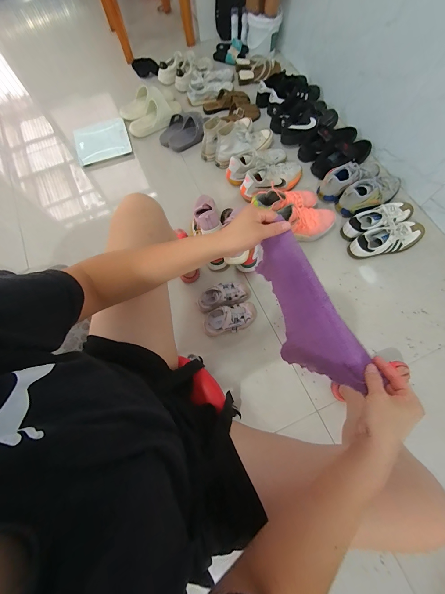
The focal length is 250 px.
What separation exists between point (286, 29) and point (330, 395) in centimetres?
196.0

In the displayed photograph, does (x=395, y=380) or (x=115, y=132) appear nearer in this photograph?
(x=395, y=380)

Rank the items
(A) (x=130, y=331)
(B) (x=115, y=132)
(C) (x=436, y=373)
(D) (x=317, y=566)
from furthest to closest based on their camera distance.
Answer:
1. (B) (x=115, y=132)
2. (C) (x=436, y=373)
3. (A) (x=130, y=331)
4. (D) (x=317, y=566)

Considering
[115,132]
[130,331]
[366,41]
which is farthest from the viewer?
[115,132]

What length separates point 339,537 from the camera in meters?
0.274

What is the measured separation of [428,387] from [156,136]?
1686mm

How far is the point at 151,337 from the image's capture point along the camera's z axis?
0.584 meters

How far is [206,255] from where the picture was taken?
16.22 inches

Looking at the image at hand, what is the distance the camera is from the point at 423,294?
984 mm

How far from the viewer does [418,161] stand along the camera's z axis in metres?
1.063

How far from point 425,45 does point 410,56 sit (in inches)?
2.56

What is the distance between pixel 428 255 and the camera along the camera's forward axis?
1.034 meters

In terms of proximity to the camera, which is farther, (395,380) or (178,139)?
(178,139)

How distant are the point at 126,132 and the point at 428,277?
1647 millimetres

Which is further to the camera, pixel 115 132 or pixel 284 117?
pixel 115 132

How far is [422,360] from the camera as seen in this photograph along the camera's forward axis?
909 millimetres

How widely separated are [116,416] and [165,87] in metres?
1.934

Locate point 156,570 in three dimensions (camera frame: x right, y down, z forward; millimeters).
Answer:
(-55, 229, 208)

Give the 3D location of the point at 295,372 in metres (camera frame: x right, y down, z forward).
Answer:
(0.264, 0.272, 0.896)

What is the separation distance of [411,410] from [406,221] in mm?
995

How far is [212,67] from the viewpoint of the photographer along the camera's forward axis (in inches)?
61.28

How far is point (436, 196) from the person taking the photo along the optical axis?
1.034m

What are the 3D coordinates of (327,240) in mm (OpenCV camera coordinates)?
(452, -242, 1072)
